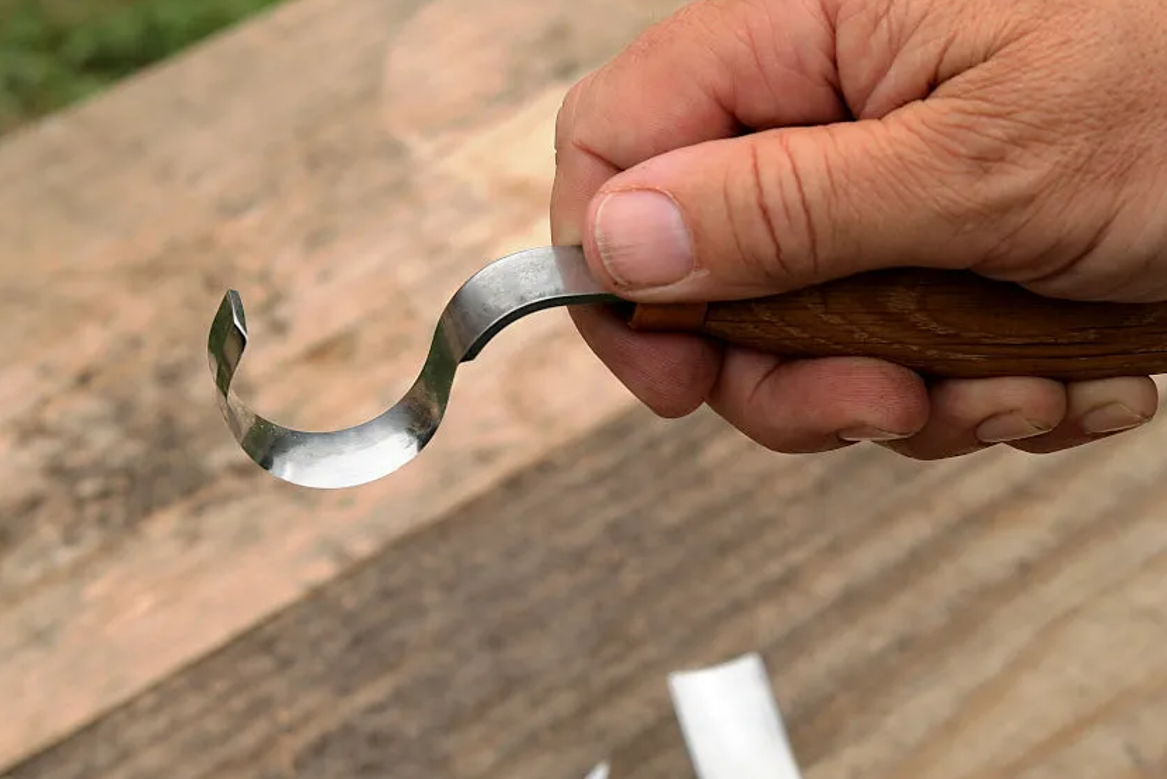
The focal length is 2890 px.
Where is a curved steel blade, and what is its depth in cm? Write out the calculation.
Pixel: (428, 389)
Edges: (246, 449), (589, 274)
Size in the image = √((589 − 246)² + (449 − 274)²) = 385 px
True size ≈ 6.0 cm
Depth = focal length × true size ÷ size in the image = 2890 × 6.0 ÷ 385 = 45.0 cm
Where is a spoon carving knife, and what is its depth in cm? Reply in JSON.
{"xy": [812, 323], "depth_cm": 46.4}
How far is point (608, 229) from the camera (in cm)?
44.5
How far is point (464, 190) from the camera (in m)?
0.65
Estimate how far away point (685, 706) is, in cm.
54.5
